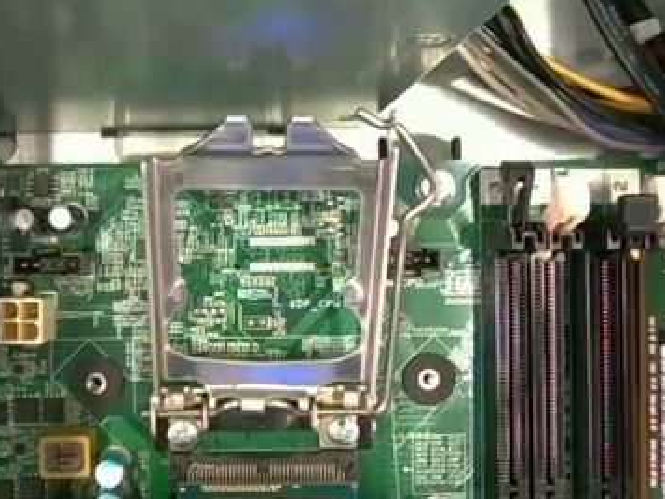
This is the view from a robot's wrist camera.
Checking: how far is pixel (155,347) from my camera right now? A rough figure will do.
16 cm.
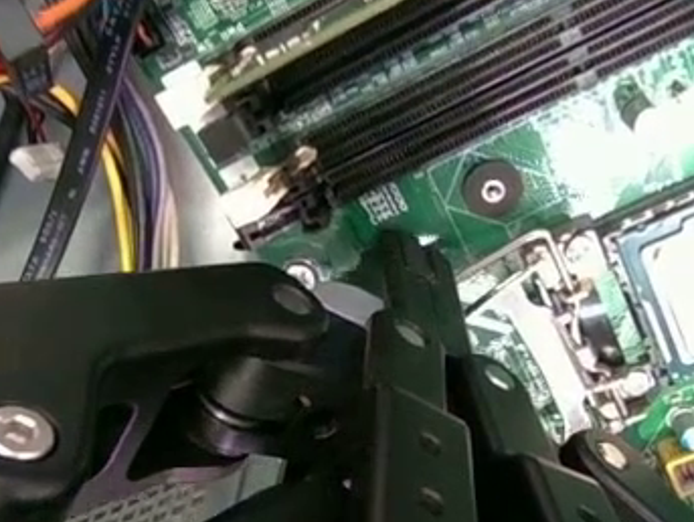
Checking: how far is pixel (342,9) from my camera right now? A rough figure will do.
13 cm.
